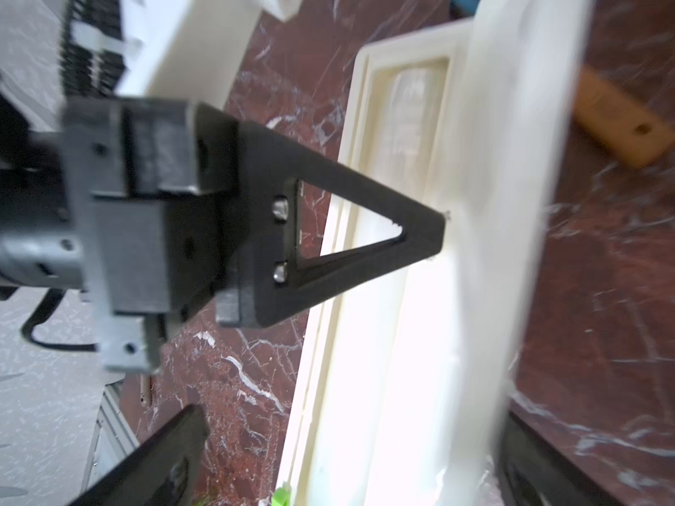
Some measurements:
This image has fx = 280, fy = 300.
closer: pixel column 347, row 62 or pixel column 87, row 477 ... pixel column 347, row 62
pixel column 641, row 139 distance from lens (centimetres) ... 16.1
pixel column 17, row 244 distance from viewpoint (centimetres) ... 9.3
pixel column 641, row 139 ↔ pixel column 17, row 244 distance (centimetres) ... 29.2
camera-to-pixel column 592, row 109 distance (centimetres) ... 17.4
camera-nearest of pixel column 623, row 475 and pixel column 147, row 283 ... pixel column 147, row 283
